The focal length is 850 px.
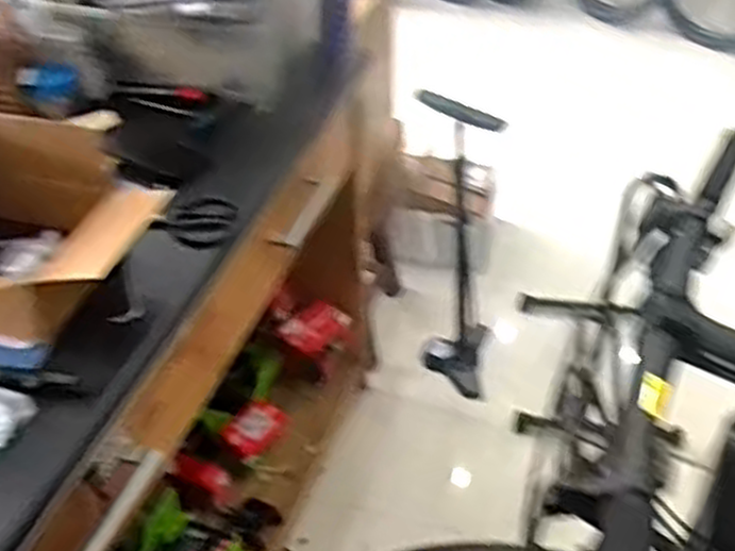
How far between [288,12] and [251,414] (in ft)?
2.650

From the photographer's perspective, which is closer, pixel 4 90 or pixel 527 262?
pixel 4 90

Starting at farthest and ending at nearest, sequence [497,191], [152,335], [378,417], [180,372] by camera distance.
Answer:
[497,191]
[378,417]
[180,372]
[152,335]

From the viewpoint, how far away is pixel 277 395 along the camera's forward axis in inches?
72.55

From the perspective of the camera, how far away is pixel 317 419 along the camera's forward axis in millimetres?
1788

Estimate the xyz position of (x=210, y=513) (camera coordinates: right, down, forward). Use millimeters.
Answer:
(-291, 447, 1676)

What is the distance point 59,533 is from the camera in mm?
889

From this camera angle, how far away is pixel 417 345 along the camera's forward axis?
232.1 centimetres

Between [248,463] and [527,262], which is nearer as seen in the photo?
[248,463]

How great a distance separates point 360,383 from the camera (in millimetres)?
2063

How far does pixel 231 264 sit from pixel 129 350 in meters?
0.221

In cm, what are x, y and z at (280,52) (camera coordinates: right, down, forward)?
(-13.4, -35.1, 134.2)

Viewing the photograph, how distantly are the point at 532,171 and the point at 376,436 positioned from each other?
910mm

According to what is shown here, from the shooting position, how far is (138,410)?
3.271 feet

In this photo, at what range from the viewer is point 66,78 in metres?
1.362

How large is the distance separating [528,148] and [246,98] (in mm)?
1314

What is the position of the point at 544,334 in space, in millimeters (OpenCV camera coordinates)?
(511, 168, 2414)

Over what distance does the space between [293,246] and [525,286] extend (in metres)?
1.324

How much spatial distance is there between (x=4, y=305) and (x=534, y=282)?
1.832 metres

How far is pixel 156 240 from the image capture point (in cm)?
112.2

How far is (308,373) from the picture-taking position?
6.053 feet

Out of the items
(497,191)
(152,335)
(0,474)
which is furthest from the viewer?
(497,191)

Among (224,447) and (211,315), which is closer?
(211,315)
